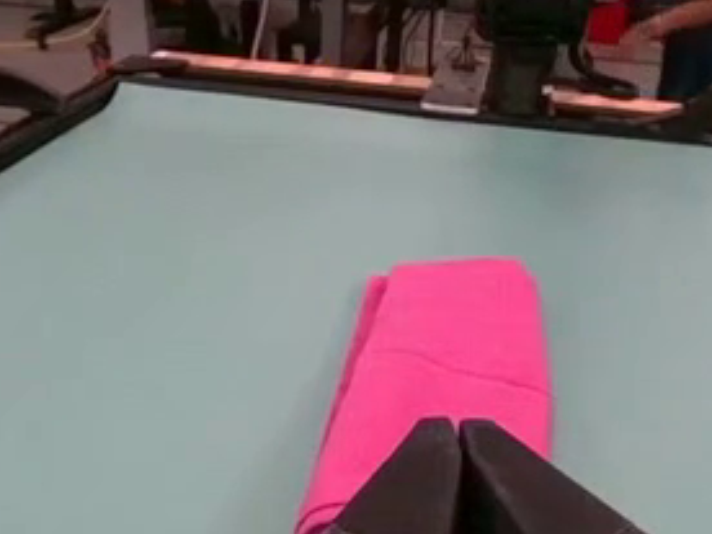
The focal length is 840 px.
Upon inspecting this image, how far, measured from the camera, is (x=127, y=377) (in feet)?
1.27

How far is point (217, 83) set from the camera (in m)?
0.84

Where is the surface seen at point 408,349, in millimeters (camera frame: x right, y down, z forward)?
(23, 36, 360)

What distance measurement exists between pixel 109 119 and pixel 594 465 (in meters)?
0.55

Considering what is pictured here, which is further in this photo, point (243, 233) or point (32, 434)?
point (243, 233)

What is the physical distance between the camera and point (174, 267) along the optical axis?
0.50 m

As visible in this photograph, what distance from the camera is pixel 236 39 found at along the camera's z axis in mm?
2595

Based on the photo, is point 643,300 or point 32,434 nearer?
point 32,434

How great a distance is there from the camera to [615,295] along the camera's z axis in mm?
486

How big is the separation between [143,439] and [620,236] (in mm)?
358

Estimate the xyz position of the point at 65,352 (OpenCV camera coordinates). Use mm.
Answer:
(-140, 41, 405)

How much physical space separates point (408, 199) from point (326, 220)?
0.07 m

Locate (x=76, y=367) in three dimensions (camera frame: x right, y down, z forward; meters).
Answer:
(-0.131, 0.048, 0.393)

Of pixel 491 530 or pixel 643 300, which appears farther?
pixel 643 300

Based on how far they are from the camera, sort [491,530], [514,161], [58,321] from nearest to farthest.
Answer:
[491,530]
[58,321]
[514,161]

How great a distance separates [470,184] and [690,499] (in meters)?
0.35

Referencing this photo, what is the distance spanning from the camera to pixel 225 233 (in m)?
0.54

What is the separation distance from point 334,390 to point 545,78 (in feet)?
1.47

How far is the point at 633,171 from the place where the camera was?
2.256ft

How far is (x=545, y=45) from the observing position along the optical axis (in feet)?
2.33

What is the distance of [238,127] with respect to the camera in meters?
0.73

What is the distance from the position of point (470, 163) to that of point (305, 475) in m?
0.40

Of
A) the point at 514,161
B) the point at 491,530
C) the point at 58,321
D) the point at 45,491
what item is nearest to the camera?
the point at 491,530
